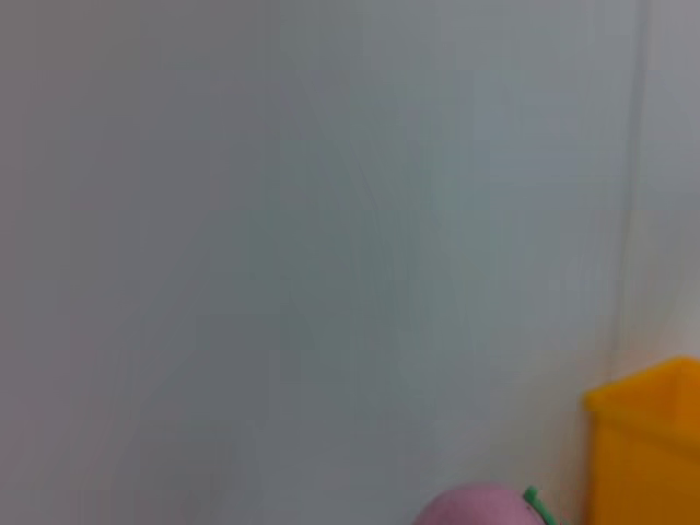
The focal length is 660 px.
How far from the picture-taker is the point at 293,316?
29.0 centimetres

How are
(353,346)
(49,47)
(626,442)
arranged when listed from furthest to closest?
(626,442)
(353,346)
(49,47)

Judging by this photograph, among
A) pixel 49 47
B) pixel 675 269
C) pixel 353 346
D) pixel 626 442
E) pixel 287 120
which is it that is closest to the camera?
pixel 49 47

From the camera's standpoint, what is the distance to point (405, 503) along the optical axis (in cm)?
36.0

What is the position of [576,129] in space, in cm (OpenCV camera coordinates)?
(13.8, -8.0, 39.7)

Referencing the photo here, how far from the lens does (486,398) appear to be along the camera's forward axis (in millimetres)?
389

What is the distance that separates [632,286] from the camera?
0.47 meters

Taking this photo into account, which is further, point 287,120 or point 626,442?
point 626,442

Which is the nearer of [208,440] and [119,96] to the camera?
[119,96]

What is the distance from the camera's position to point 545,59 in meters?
0.37

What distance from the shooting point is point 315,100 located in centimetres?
27.7

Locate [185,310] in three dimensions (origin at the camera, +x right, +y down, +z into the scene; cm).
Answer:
(-6.1, 1.7, 25.7)

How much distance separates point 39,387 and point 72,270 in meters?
0.04

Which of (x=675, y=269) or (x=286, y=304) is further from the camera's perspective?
(x=675, y=269)

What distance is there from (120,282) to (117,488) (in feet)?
0.26

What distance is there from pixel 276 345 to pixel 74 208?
102 mm

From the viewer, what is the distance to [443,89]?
0.32 m

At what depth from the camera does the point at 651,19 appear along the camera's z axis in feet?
1.40

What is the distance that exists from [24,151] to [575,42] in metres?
0.30

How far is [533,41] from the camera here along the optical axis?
35.7 centimetres

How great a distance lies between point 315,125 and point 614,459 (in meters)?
0.32

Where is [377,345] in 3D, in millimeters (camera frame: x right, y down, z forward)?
(17, 39, 325)

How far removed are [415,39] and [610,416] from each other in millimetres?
280
